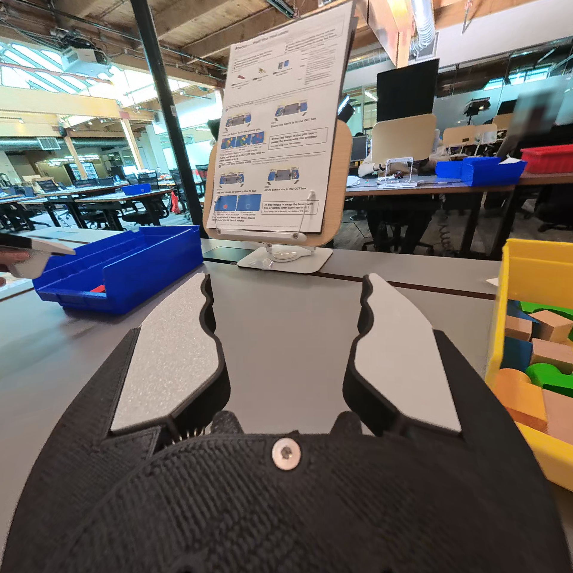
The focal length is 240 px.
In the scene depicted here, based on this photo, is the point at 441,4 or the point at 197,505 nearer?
the point at 197,505

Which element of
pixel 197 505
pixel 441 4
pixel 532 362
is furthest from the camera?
pixel 441 4

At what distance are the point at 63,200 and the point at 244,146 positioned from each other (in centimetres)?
469.9

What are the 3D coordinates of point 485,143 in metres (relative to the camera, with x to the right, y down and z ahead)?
(2.613, -1.881, 3.154)

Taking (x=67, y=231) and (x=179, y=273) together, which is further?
(x=67, y=231)

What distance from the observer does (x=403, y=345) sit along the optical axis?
0.264 feet

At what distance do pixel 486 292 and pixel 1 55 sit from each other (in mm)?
7269

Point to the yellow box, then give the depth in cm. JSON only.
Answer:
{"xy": [502, 325], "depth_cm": 18.9}

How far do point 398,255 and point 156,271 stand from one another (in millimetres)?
560

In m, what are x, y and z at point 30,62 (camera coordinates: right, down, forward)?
(-4.474, -3.915, 4.207)

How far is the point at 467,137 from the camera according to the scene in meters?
3.110

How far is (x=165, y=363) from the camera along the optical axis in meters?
0.074

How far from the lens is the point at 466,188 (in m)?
1.278

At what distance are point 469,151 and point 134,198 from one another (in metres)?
4.424

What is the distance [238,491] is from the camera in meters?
0.045

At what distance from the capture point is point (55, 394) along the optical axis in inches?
12.05

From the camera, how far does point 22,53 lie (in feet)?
13.153

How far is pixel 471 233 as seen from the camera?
1666 mm
